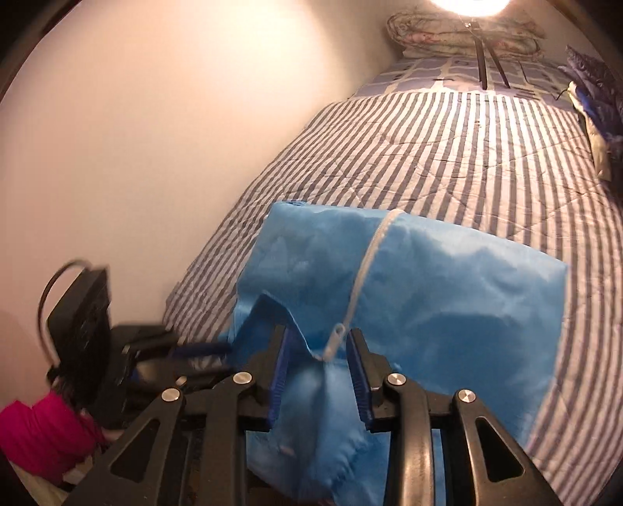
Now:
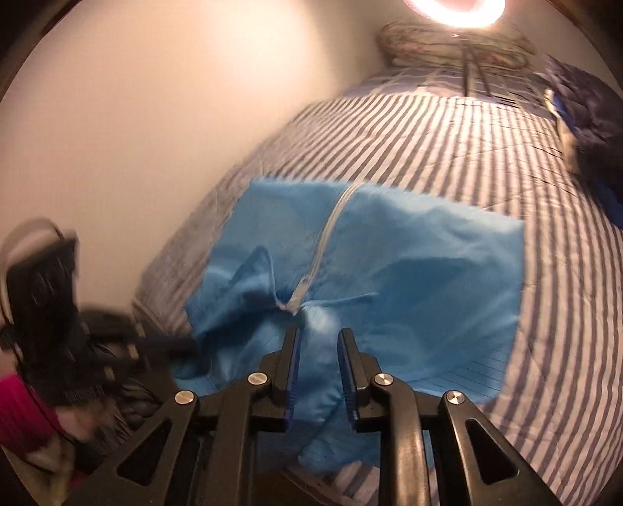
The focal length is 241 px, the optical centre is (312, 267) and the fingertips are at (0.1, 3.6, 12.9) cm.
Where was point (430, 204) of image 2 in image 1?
[473, 243]
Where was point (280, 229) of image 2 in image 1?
[309, 265]
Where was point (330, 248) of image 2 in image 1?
[366, 294]
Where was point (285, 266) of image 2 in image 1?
[318, 312]
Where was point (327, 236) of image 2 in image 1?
[362, 279]
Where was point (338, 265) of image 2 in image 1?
[374, 314]
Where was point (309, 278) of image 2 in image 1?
[343, 327]
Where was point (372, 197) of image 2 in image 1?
[411, 234]
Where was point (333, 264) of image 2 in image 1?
[370, 313]
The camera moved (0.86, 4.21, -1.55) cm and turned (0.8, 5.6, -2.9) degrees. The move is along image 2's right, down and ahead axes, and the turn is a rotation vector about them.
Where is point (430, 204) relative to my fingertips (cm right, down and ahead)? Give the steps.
In image 1: (473, 243)
Lens distortion: too large to triangulate
Depth ~ 17.7 cm
Right of the camera ~ 9.7 cm
Down from the camera ~ -5.2 cm
From the fingertips = (right, down, depth) - fingertips = (9.7, -5.2, 17.7) - (0.1, 3.6, 12.9) = (9.6, -8.8, 4.8) cm
Between the fingers? no
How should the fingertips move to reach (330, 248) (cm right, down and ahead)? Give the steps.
In image 1: (366, 294)
Lens distortion: small
With the camera's turn undone = (366, 294) rotated by (-0.8, -5.6, 2.9) degrees = (340, 299)
Parallax in y = 299 - 248 = 51 px
Pixels from centre = 299 - 267 = 32 px
Depth = (focal length * move down - pixels from centre * move ahead) / parallax = (241 * 4.21 - 32 * (-1.55)) / 51 = (1014.61 - (-49.6)) / 51 = 1064.21 / 51 = 20.9 cm
Right of the camera = (x - centre x) * depth / focal length = (330 - 312) * 20.9 / 241 = 1.6 cm
Down from the camera = (y - centre y) * depth / focal length = (248 - 267) * 20.9 / 241 = -1.6 cm
From the fingertips = (right, down, depth) - fingertips = (1.6, -1.6, 20.9) - (0.1, 3.6, 12.9) = (1.5, -5.2, 8.0) cm
Between the fingers? no
